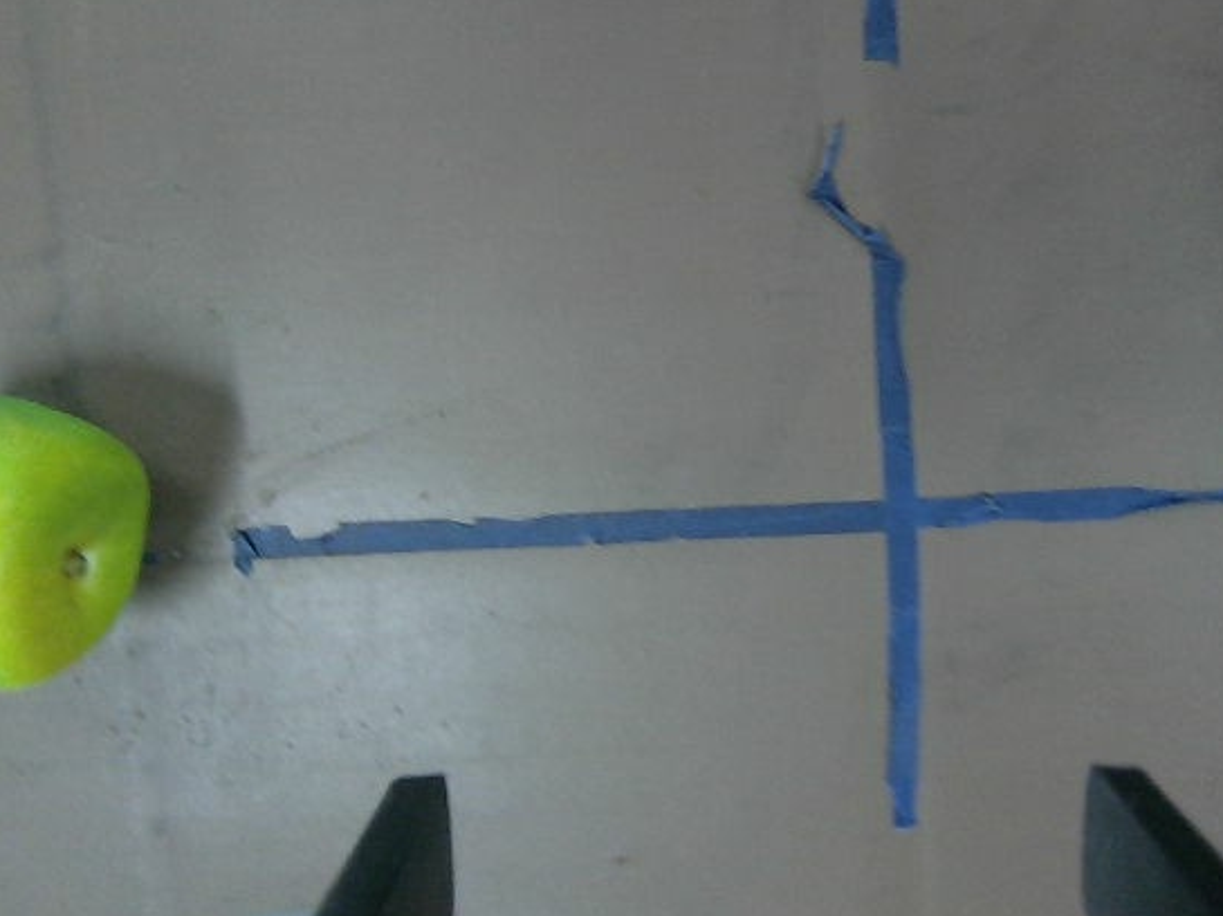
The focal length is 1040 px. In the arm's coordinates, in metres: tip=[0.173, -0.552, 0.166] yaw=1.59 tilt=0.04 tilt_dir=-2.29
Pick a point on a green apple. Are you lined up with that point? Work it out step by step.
Green apple: pixel (54, 490)
Spot straight below the gripper: (742, 571)
Error right in the image ≈ -0.181 m
Error up in the image ≈ 0.035 m
Image right, in the arm's axes = (cos(yaw), sin(yaw)) = (cos(1.59), sin(1.59)) = (-0.019, 1.000)
Image up, in the arm's axes = (-sin(yaw), cos(yaw)) = (-1.000, -0.019)
Move = error right × image right + error up × image up = -0.181 × (-0.019, 1.000) + 0.035 × (-1.000, -0.019) = (-0.032, -0.182) m
Goal = tip + move = (0.173, -0.552) + (-0.032, -0.182) = (0.141, -0.734) m
Length of the move = √((-0.032)² + (-0.182)²) = 0.185 m
Lined up (within 0.02 m)? 0.185 ≥ 0.02, so no
